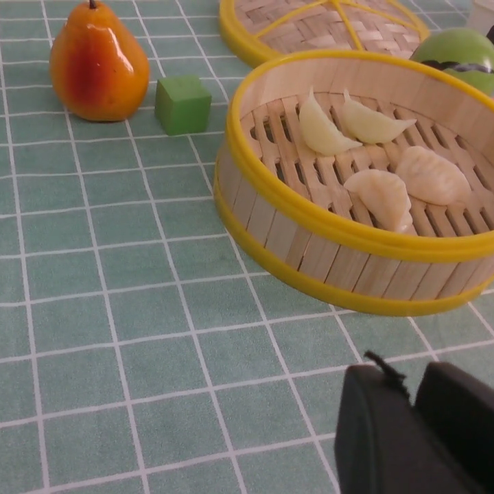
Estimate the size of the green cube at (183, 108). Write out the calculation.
Real size ≈ 4.6 cm
Endpoints: (180, 76), (186, 133)
Size in the image = √((186 - 180)² + (133 - 76)²) = 57 px
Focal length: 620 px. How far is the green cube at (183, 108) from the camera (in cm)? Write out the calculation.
Distance = focal length × real size / size in the image = 620 × 4.6 / 57 = 50.0 cm
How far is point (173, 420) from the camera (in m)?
0.335
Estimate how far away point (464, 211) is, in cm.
43.9
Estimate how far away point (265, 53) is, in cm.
58.4
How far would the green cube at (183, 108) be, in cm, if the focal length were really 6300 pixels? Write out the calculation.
Distance = focal length × real size / size in the image = 6300 × 4.6 / 57 = 508.4 cm
